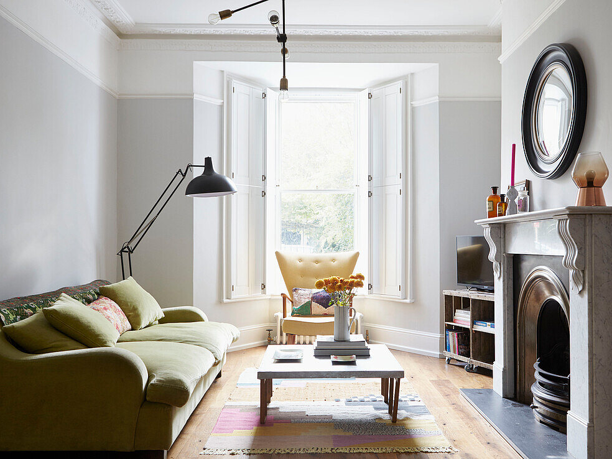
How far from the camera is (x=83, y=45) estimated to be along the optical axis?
4.29 metres

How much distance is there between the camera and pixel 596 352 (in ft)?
7.84

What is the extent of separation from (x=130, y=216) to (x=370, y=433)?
3267 mm

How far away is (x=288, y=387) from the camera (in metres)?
3.86

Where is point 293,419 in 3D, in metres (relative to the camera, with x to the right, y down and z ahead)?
(-0.07, 1.17, 3.14)

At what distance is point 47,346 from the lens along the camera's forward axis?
8.59 feet

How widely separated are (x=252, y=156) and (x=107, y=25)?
6.00ft

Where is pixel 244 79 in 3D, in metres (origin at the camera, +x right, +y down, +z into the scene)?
(-0.66, -1.60, 5.46)

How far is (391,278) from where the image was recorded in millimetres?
5324

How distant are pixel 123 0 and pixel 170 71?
2.67ft

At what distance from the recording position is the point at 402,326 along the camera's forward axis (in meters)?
5.24

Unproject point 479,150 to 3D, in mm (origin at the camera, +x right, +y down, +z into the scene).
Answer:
(1704, -774, 4977)

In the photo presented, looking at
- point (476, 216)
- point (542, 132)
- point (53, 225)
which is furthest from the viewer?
point (476, 216)

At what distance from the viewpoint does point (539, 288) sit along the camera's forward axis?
316 cm

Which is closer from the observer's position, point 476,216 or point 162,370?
point 162,370

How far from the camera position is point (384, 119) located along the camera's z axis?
5427mm

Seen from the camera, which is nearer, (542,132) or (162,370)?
(162,370)

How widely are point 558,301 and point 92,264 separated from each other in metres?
3.70

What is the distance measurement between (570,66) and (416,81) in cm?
258

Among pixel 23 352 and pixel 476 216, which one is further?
pixel 476 216

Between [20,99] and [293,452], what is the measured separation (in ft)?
9.16

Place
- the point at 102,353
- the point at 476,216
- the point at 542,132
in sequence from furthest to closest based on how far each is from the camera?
the point at 476,216 → the point at 542,132 → the point at 102,353

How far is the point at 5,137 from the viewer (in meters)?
3.22
